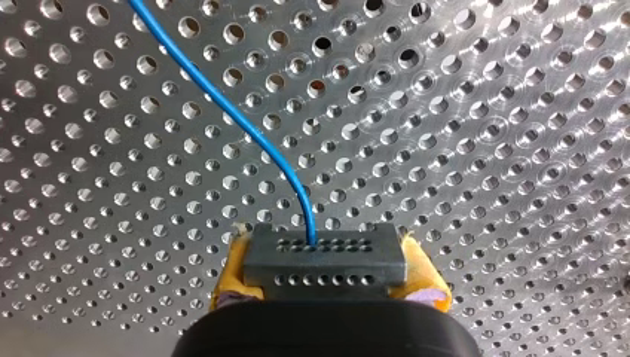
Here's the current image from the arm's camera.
> Which one is less deep in the scene, pixel 28,61 or pixel 559,272?
pixel 28,61
> Which one is less deep in the scene, pixel 437,206 or pixel 242,55?
pixel 242,55
> Which one is less deep in the scene, pixel 146,275 or pixel 253,247?
pixel 253,247
> How much distance separates the camera from pixel 101,336, in centimetres?
about 32.5 cm
> Measure the straight-line distance from pixel 28,61 to pixel 559,272. Use centimetres.
about 31.6 cm
> how far is it pixel 253,247 to pixel 242,55
Use centimetres.
about 11.3 cm
